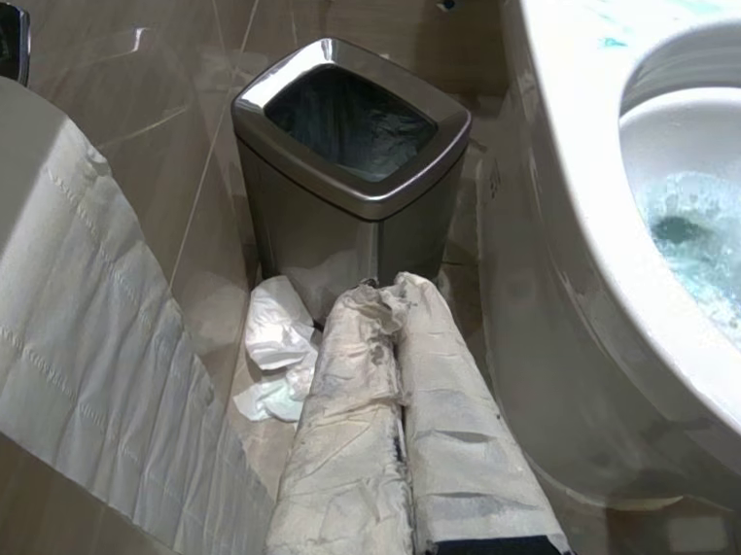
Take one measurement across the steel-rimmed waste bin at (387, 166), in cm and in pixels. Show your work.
Physical span ≈ 24.3 cm
Opposite edges: (247, 194), (464, 152)
Span in the image = √((464 − 247)² + (194 − 152)²) = 221 px
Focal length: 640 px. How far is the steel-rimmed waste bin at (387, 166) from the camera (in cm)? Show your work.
Distance from the camera = focal length × physical span / span in the image = 640 × 24.3 / 221 = 70.4 cm
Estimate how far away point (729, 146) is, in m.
0.600
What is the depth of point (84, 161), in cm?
21.3
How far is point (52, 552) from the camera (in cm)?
39.4
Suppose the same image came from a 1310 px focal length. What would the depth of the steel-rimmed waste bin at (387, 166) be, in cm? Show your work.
Distance from the camera = focal length × physical span / span in the image = 1310 × 24.3 / 221 = 144.0 cm
